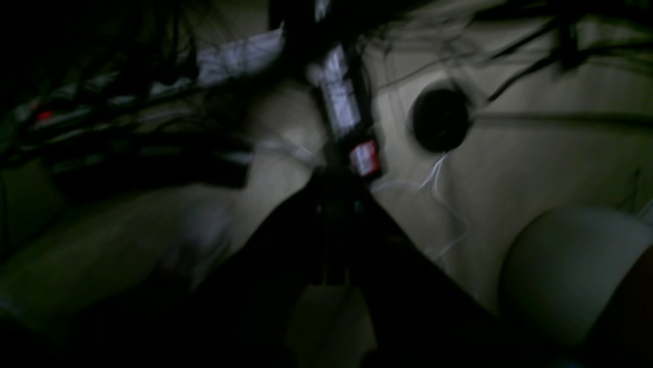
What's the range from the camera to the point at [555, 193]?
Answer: Around 0.243 metres.
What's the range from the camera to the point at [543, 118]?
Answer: Around 0.214 metres.
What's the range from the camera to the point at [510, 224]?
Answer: Around 0.239 metres.
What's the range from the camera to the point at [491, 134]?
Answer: Around 0.206 metres.
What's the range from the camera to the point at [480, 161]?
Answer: Around 0.210 metres.
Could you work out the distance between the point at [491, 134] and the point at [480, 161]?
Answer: Looks like 0.021 metres.
